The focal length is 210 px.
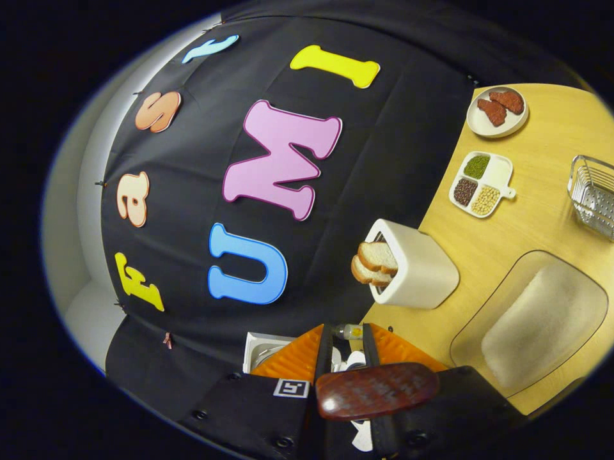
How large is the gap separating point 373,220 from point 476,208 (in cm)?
32.8

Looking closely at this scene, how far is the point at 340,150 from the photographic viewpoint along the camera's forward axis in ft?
1.824

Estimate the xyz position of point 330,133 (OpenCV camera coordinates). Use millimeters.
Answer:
(58, -322, 539)

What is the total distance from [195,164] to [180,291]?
0.521 m

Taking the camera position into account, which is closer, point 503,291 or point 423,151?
point 503,291

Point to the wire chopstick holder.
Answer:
(600, 196)

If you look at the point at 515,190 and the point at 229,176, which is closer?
the point at 515,190

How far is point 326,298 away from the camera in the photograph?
701 millimetres

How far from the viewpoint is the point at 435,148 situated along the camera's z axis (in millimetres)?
528

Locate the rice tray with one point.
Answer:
[536,323]

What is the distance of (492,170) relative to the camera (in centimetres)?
28.6

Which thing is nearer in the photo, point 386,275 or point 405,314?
point 386,275

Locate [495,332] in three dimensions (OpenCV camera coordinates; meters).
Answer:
(0.300, 0.198, 0.186)

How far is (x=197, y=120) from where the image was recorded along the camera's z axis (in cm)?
52.9

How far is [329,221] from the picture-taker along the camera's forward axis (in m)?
0.628

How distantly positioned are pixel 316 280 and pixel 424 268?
426 mm

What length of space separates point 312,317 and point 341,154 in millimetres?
647

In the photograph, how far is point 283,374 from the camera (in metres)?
0.066

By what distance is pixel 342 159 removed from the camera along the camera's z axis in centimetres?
56.5
